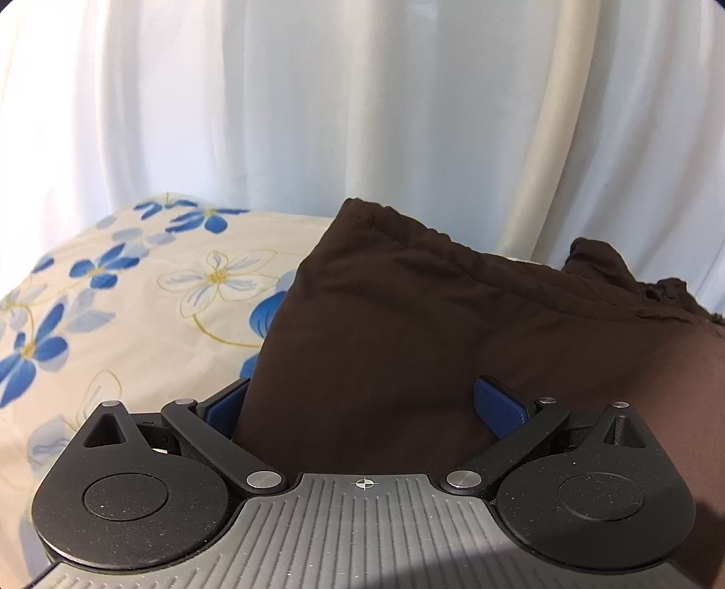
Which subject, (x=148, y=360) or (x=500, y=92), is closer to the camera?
(x=148, y=360)

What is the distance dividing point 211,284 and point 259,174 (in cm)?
22.2

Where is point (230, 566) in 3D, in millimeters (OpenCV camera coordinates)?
(-20, 41, 37)

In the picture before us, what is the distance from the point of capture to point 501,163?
357 millimetres

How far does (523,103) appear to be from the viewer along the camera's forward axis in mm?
304

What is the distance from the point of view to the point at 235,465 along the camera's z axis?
0.213 feet

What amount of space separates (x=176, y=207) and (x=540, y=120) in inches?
18.84

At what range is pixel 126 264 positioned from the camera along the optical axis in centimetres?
28.8

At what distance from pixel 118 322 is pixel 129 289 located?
48mm

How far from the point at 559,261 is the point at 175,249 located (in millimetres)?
508

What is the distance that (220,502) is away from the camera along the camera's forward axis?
51mm

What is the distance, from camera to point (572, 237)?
0.419 m

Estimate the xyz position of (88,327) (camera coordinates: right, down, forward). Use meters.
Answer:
(-0.224, 0.023, 0.208)

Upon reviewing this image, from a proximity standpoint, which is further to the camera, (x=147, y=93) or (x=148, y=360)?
(x=147, y=93)

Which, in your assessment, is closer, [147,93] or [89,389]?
[89,389]

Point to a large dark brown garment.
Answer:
(453,326)

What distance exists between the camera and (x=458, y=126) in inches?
13.38

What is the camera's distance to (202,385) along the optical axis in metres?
0.188
